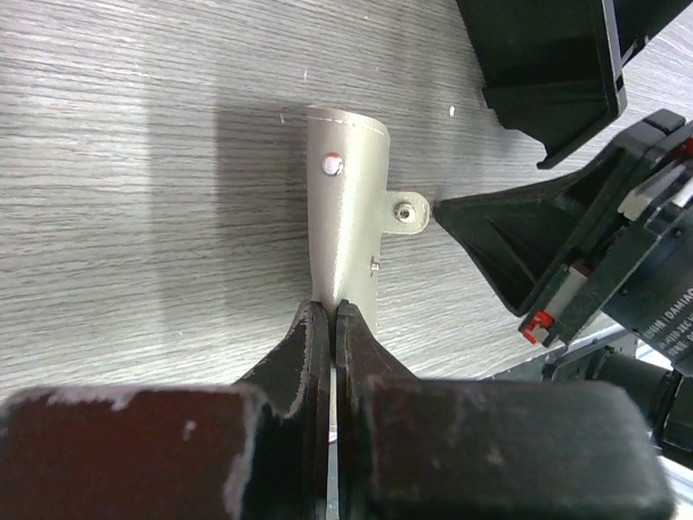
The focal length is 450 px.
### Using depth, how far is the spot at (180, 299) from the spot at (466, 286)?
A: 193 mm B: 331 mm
A

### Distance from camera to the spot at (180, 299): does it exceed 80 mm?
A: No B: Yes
B

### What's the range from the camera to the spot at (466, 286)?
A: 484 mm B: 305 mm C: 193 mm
B

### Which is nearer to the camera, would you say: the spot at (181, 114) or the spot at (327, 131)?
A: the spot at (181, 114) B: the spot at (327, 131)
B

